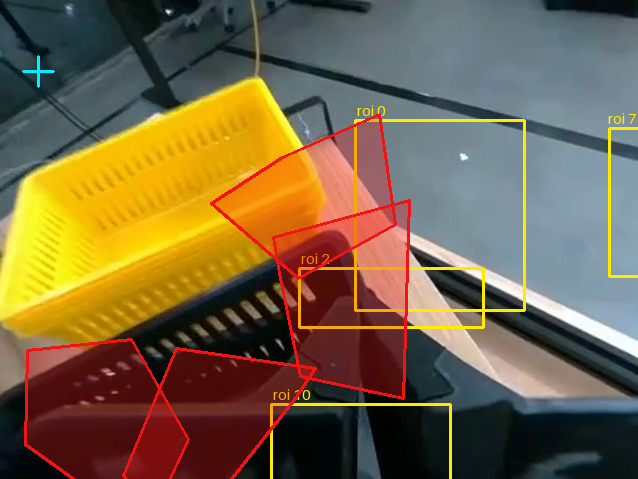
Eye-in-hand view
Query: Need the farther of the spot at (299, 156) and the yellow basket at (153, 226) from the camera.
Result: yellow basket at (153, 226)
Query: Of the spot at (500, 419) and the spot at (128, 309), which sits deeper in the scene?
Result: spot at (128, 309)
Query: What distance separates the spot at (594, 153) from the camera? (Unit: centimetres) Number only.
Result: 160.4
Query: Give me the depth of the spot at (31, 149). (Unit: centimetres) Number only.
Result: 258.2
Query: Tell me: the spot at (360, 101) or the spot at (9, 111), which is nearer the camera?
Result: spot at (360, 101)
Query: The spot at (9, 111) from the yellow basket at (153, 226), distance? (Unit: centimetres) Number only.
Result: 352.4
